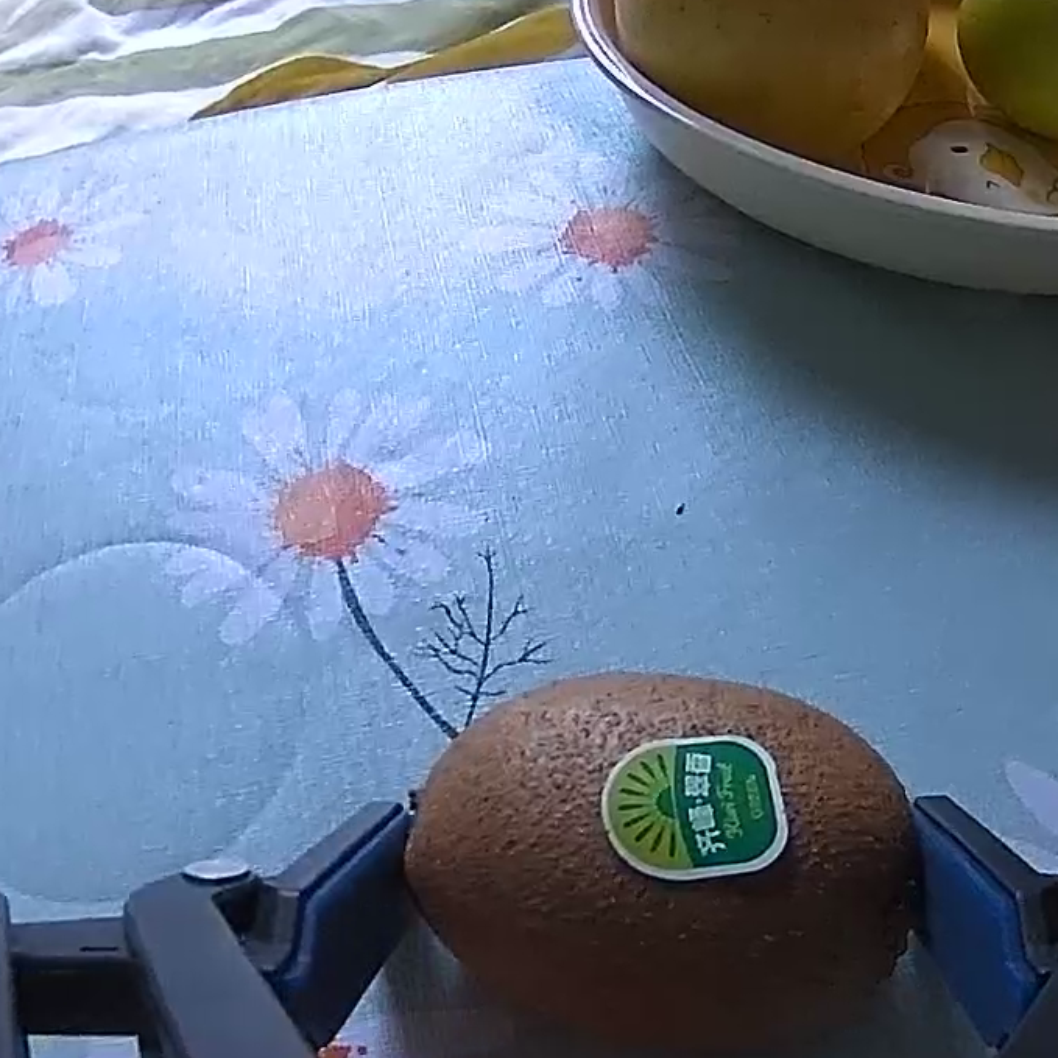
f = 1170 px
**Need the farther of the kiwi and the cloth near (267, 433) from the camera. Tell me briefly.**
It's the cloth.

**Not the length, the width: how wide is the kiwi in cm? Round it. Tell me briefly.**
Roughly 6 centimeters.

**So how far is the cloth near (267, 433) from the kiwi near (725, 962) in cm? Round it. Tell me briefly.**
~14 centimeters

